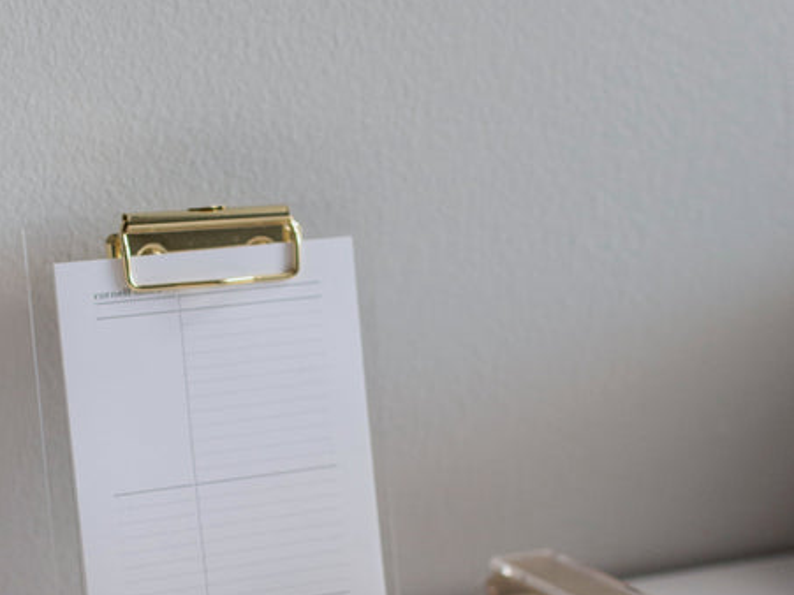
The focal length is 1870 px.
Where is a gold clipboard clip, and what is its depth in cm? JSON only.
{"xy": [205, 238], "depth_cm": 66.2}
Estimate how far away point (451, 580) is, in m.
0.773
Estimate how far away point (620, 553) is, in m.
0.791
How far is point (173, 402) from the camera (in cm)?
66.2
